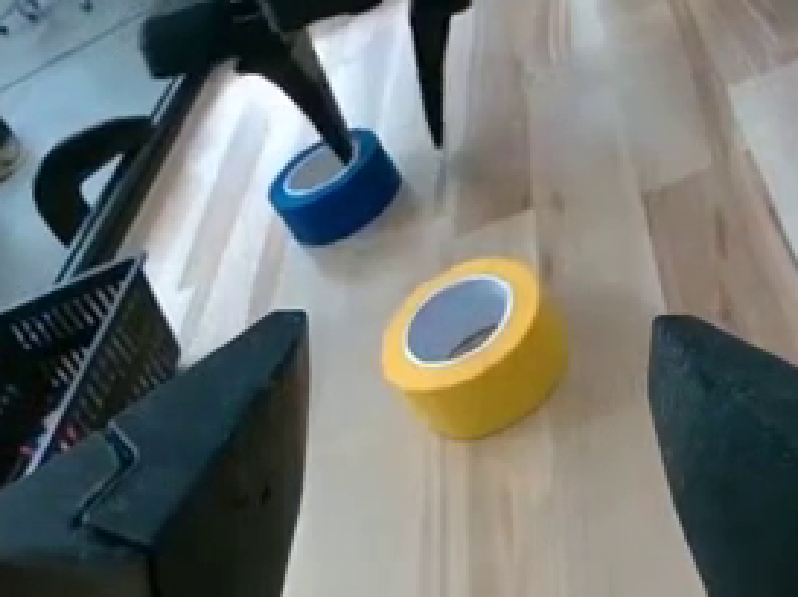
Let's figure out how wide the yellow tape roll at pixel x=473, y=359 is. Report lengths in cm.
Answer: 5.5 centimetres
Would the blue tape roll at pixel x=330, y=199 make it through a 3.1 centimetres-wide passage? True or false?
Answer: false
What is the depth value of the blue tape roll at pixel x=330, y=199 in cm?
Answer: 44.8 centimetres
